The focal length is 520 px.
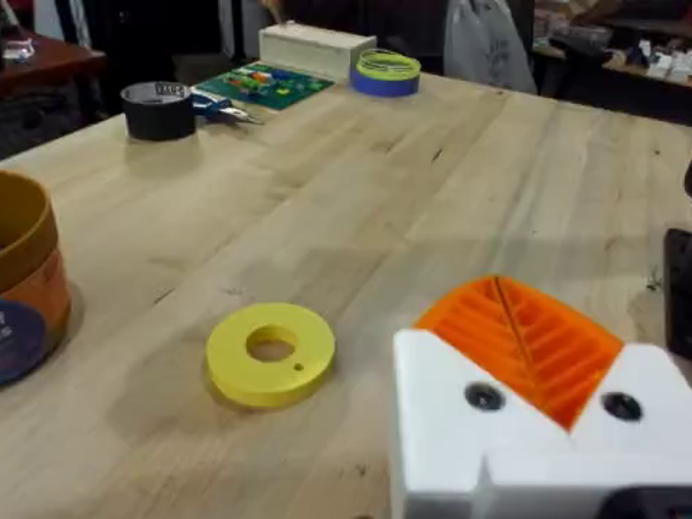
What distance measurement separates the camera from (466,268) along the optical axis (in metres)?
0.484

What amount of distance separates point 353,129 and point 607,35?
5.304 feet

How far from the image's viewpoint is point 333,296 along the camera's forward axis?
1.455 feet

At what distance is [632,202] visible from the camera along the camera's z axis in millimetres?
607

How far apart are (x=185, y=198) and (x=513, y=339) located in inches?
19.18

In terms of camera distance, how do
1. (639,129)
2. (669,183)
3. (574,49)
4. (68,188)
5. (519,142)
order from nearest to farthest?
1. (68,188)
2. (669,183)
3. (519,142)
4. (639,129)
5. (574,49)

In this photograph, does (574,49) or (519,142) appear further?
(574,49)

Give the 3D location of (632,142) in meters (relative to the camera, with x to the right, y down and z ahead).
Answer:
(0.424, -0.174, 0.761)

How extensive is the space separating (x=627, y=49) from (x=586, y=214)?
1.651m

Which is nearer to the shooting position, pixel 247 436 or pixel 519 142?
pixel 247 436

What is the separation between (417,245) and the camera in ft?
1.677

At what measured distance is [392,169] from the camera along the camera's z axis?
646 millimetres

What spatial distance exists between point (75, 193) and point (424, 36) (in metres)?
1.274

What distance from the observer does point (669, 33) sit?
1.942 meters

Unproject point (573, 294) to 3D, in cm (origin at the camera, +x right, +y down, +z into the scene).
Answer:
(20.2, 3.1, 45.8)

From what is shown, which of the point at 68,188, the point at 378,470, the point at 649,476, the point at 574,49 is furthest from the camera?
the point at 574,49

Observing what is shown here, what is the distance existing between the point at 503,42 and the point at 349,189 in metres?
1.096

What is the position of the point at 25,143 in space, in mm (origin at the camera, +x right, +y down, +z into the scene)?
(-1581, -573, 2672)

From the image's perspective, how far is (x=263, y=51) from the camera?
3.188 ft

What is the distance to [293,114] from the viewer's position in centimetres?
77.4

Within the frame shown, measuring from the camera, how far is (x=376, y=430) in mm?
335

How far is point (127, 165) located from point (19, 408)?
0.349m

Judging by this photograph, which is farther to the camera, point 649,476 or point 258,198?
point 258,198
